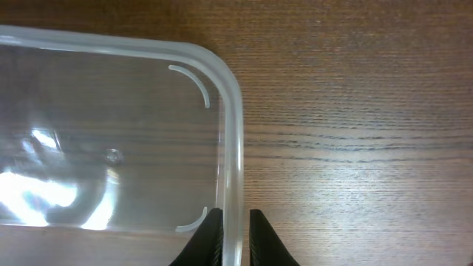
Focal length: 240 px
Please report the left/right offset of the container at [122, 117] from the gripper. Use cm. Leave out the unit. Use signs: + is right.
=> -8.5
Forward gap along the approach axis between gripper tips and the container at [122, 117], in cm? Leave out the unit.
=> 9.6
